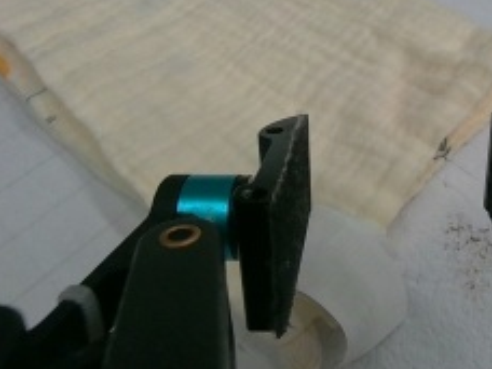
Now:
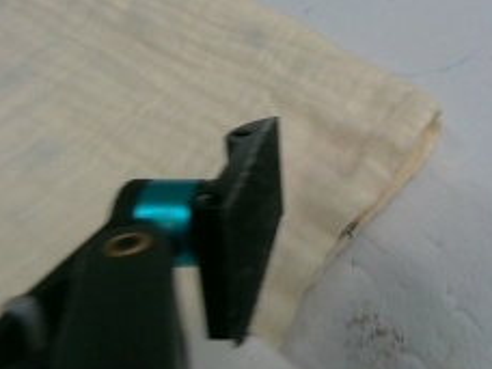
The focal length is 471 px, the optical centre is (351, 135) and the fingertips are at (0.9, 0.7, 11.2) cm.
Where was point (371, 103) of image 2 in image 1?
[462, 47]
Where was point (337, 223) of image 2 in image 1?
[436, 134]
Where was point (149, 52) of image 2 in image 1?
out of view
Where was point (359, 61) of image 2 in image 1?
[453, 14]
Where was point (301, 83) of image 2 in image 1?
[400, 23]
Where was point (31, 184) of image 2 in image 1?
[169, 88]
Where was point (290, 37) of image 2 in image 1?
out of view
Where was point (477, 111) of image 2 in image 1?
out of view
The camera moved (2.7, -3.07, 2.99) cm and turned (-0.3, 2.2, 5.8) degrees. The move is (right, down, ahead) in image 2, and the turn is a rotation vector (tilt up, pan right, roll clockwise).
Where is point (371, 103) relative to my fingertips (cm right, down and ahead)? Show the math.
Same point in image 1: (462, 47)
Lens distortion: small
Without the rotation = (462, 47) rotated by (0.3, -2.2, -5.8) degrees = (434, 35)
Disparity in y = 35 - 103 = -68 px
Pixels from centre = 35 - 135 = -100 px
Depth = (focal length * move down - pixels from centre * move ahead) / disparity = (471 * (-3.07) - (-100) * 2.99) / (-68) = (-1445.97 - (-299)) / (-68) = -1146.97 / (-68) = 16.9 cm
Right of the camera = (x - centre x) * depth / focal length = (371 - 351) * 16.9 / 471 = 0.7 cm
Down from the camera = (y - centre y) * depth / focal length = (103 - 135) * 16.9 / 471 = -1.1 cm
Offset = (right, down, depth) - fingertips = (0.7, -1.1, 16.9) - (0.9, 0.7, 11.2) = (-0.2, -1.8, 5.7) cm
If I closed now, would that point be between the fingertips? no
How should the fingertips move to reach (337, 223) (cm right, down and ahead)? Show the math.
Same point in image 1: (436, 134)
Lens distortion: small
Without the rotation = (436, 134) rotated by (0.3, -2.2, -5.8) degrees = (417, 124)
Disparity in y = 124 - 223 = -99 px
Pixels from centre = 124 - 135 = -11 px
Depth = (focal length * move down - pixels from centre * move ahead) / disparity = (471 * (-3.07) - (-11) * 2.99) / (-99) = (-1445.97 - (-32.89)) / (-99) = -1413.08 / (-99) = 14.3 cm
Right of the camera = (x - centre x) * depth / focal length = (337 - 351) * 14.3 / 471 = -0.4 cm
Down from the camera = (y - centre y) * depth / focal length = (223 - 135) * 14.3 / 471 = 2.7 cm
Offset = (right, down, depth) - fingertips = (-0.4, 2.7, 14.3) - (0.9, 0.7, 11.2) = (-1.3, 2.0, 3.1) cm
If I closed now, would that point be between the fingertips? no
